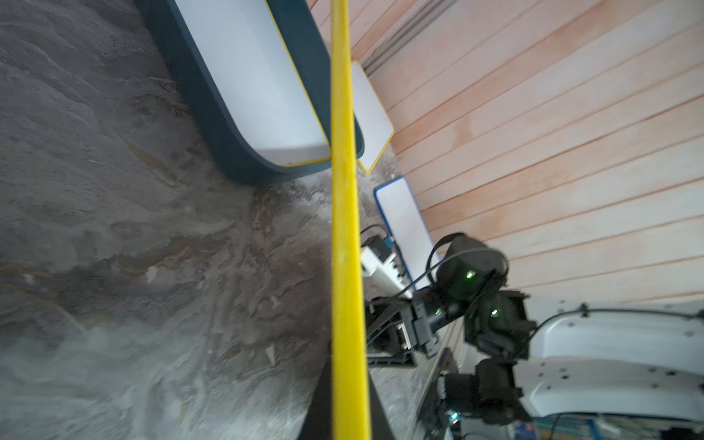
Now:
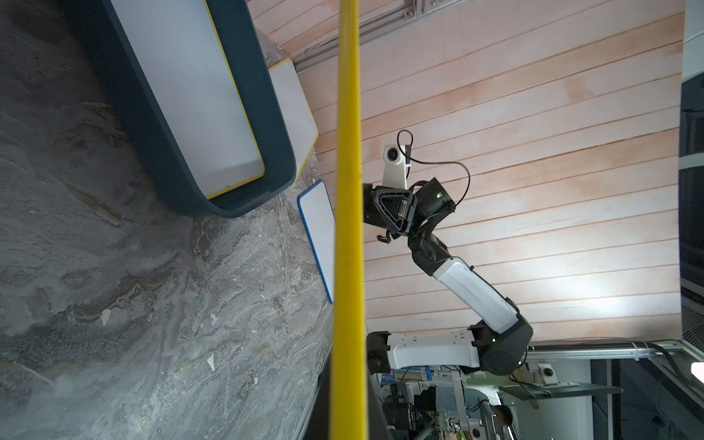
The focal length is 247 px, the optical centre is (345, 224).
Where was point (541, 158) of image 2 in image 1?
out of view
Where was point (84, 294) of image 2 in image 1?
[132, 246]
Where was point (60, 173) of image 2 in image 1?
[122, 131]
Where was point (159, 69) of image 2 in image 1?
[223, 58]
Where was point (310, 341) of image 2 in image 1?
hidden
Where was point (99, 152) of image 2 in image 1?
[161, 119]
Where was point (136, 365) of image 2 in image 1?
[180, 335]
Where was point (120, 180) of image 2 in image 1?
[178, 145]
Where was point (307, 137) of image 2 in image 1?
[382, 132]
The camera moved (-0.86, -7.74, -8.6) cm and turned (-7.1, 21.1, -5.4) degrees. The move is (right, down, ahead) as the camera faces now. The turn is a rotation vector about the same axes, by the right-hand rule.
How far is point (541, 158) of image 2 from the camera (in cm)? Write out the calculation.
Match in image 1: out of view, so can't triangulate
Depth ≈ 69.2 cm
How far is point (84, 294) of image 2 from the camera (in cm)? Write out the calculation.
Match in image 1: (132, 246)
Lens distortion: small
Corrected for the turn = (132, 246) rotated by (7.1, -21.1, 5.4) degrees = (-118, 180)
Disparity in x = -118 − 84 = -202 px
Pixels from centre = -118 − 345 = -463 px
Depth = (focal length × move right − pixels from centre × move ahead) / disparity = (247 × (-0.86) − (-463) × (-8.6)) / (-202) = (-212.42 − 3981.8) / (-202) = -4194.22 / (-202) = 20.8 cm
